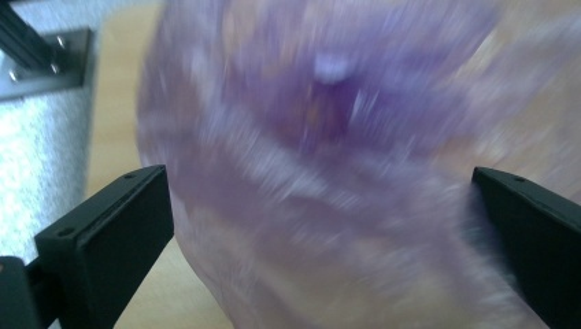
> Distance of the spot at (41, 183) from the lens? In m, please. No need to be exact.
Estimated at 0.87 meters.
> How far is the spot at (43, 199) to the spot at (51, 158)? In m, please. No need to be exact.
Roughly 0.14 meters.
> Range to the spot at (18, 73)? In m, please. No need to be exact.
That's 1.05 meters.
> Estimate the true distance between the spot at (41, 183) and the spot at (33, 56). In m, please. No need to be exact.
Around 0.49 meters, point to point.
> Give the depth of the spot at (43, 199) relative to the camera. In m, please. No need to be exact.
It's 0.84 meters away.
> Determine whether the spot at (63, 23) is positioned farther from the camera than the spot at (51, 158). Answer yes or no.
Yes
